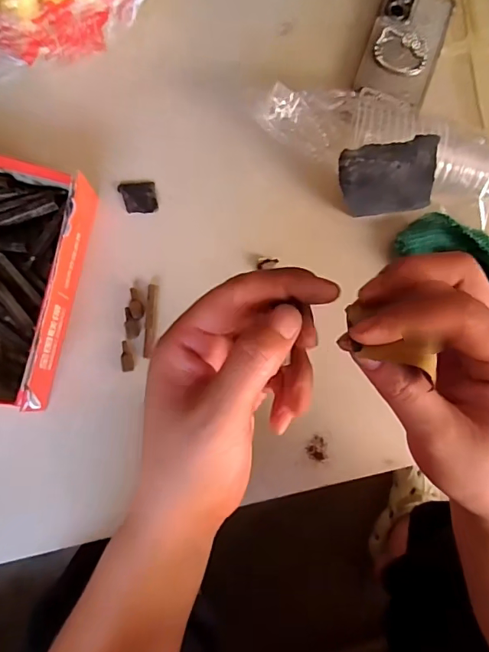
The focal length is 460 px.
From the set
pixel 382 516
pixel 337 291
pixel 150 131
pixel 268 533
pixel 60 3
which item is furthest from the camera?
pixel 382 516

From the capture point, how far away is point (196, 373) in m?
0.203

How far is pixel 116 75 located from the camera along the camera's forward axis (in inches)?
18.78

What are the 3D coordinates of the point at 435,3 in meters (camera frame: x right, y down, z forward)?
(0.198, -0.331, 0.493)

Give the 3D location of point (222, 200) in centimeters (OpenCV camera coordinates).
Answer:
(-2.1, -12.2, 46.7)

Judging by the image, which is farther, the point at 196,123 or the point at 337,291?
the point at 196,123

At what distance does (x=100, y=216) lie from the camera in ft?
1.502

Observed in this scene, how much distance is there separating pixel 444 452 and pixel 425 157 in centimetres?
29.3

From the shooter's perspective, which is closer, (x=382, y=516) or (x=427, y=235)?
(x=427, y=235)

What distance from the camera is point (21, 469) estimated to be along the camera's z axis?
0.436m

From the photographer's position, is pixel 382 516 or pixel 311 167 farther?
pixel 382 516

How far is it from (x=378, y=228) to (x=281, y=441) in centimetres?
23.1

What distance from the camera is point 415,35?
482 millimetres

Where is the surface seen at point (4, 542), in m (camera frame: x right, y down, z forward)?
(-0.220, 0.200, 0.419)

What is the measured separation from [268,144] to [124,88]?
0.495 feet

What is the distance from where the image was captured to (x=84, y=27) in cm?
43.3

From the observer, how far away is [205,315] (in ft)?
0.694

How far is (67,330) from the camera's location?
0.446 meters

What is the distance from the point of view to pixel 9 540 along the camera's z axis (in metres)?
0.420

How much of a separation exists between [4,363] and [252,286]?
1.028 feet

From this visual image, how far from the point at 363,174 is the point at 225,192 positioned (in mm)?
135

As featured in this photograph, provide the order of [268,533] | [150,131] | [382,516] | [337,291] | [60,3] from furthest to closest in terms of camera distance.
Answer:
1. [382,516]
2. [268,533]
3. [150,131]
4. [60,3]
5. [337,291]
